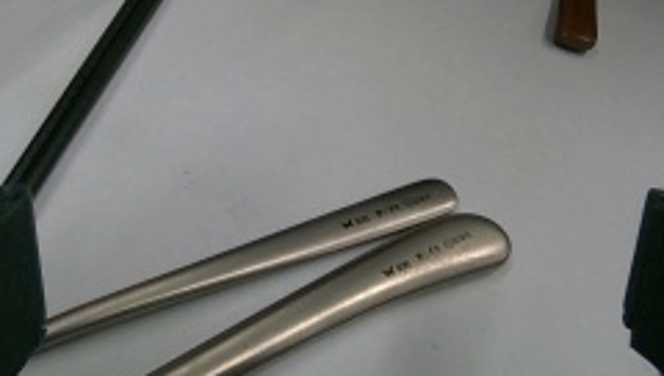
Measured from the camera, the black chopstick @ (120, 31) is 19.8 cm away.
The 3D distance between the spot at pixel (532, 87) and the black chopstick @ (120, 31) comes to 14.6 cm.
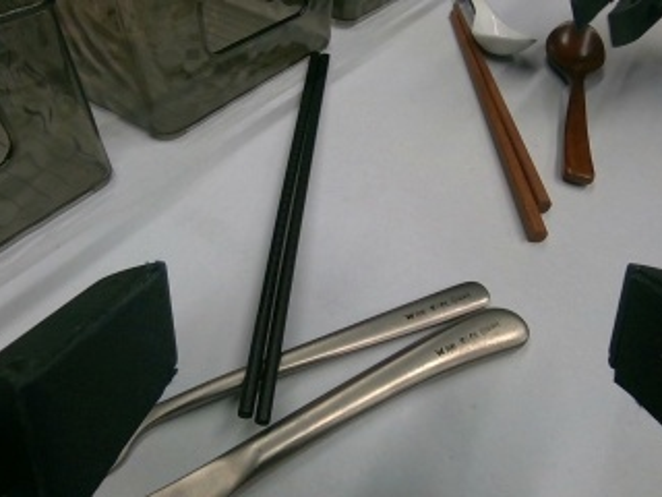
Measured from the camera, the spot at pixel (276, 141) is 23.5 cm away.
The 3D distance between the metal handles @ (452, 332) and the spot at pixel (276, 141) comes to 13.5 cm.
